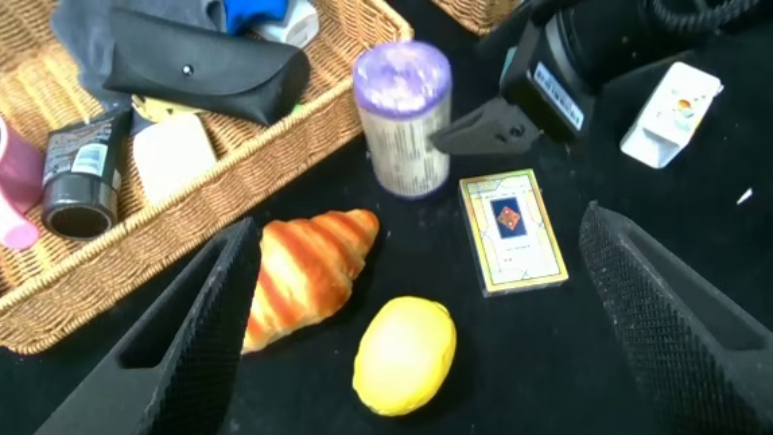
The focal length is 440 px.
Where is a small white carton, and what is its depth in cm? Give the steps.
Pixel: (672, 113)
Edge pixels: (642, 162), (700, 70)
Apparent span = √((700 - 642)² + (162 - 70)²) = 109 px
Physical span ≈ 8.9 cm
Depth = focal length × physical span / apparent span = 440 × 8.9 / 109 = 35.9 cm
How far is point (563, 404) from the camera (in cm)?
29.9
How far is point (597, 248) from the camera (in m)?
0.113
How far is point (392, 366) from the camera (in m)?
0.265
